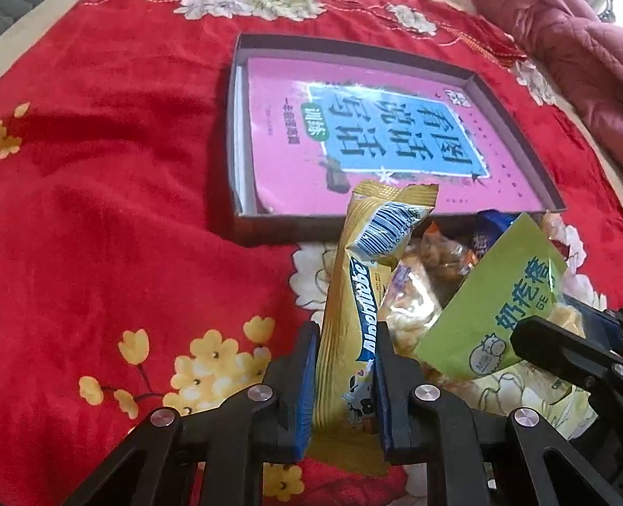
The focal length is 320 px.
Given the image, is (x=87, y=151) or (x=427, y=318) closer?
(x=427, y=318)

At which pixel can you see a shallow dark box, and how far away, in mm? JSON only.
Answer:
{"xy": [244, 126], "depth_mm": 239}

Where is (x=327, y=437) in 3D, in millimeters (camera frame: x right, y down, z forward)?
(4, 63, 97)

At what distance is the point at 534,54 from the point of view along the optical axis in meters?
0.579

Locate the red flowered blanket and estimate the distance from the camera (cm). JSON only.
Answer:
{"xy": [93, 152], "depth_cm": 20.6}

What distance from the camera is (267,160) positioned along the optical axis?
22.7 centimetres

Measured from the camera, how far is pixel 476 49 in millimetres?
434

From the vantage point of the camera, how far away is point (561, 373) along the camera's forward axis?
92mm

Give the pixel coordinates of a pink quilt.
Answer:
[615, 99]

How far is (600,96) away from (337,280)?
0.818m

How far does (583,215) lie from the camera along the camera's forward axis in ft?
0.957

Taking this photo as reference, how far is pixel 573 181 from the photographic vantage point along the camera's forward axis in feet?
1.132

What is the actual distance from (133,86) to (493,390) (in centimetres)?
36.2

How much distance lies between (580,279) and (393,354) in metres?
0.282

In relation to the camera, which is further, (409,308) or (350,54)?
(350,54)

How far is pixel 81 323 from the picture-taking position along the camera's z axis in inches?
5.81

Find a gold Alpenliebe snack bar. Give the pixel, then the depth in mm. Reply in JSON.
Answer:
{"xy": [362, 308], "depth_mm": 105}

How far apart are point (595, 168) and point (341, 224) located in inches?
20.07

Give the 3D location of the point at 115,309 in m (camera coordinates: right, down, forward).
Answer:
(-0.109, 0.031, 0.153)

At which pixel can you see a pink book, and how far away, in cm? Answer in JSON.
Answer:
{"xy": [291, 120], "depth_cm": 25.4}

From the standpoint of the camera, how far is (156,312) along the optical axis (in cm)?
15.7

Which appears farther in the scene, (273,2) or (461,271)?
(273,2)
